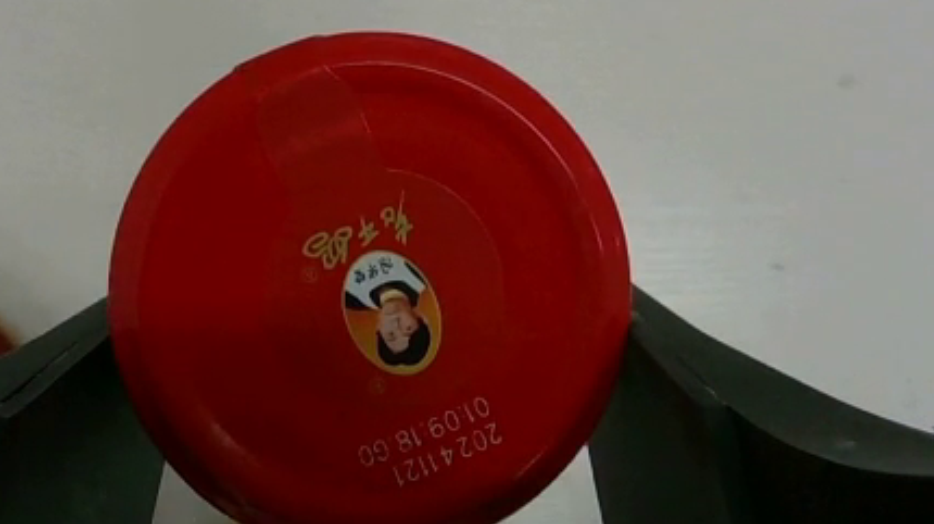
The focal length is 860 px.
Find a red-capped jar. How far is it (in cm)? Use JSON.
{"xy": [370, 288], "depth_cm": 10.7}
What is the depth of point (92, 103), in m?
0.341
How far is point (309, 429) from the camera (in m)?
0.105
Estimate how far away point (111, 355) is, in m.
0.111
